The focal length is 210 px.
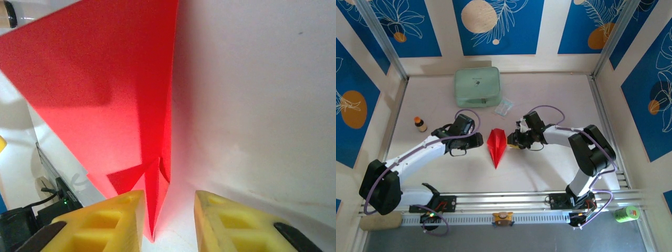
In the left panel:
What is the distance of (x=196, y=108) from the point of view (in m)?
0.110

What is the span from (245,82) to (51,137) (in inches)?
18.06

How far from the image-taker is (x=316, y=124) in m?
0.071

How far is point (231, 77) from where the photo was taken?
9.0 centimetres

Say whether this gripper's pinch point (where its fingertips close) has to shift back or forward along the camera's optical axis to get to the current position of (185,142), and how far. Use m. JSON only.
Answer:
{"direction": "forward", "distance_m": 0.030}

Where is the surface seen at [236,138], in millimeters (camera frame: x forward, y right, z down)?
(97, 33, 6)

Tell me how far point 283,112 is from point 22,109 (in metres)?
0.693

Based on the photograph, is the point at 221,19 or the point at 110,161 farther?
the point at 110,161

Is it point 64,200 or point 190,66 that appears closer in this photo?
point 190,66

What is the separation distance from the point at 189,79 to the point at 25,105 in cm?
64.6

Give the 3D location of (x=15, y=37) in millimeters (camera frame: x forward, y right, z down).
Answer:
(89, -66, -38)

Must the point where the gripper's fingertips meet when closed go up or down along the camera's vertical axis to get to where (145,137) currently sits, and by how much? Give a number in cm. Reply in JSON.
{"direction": "up", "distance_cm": 2.7}

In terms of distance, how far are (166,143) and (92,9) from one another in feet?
0.265

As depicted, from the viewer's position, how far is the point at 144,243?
0.218 m

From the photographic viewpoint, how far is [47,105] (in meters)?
0.104

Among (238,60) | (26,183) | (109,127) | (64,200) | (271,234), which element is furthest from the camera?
(26,183)

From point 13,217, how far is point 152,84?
408mm

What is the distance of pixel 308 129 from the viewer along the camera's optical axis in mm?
73

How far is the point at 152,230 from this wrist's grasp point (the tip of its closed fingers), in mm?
100

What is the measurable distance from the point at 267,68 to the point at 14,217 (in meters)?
0.457

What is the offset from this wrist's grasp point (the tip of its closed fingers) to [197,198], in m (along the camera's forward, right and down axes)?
(-0.012, 0.011, -0.005)

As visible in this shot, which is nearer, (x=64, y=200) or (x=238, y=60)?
(x=238, y=60)

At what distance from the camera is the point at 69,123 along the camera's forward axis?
0.358ft

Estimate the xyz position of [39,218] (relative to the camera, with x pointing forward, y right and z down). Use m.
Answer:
(0.393, -0.245, 0.178)

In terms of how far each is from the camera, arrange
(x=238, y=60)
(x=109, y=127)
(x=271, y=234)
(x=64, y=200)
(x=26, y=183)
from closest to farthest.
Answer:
(x=271, y=234)
(x=238, y=60)
(x=109, y=127)
(x=64, y=200)
(x=26, y=183)

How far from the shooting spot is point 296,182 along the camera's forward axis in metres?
0.082

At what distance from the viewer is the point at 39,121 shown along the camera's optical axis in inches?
19.54
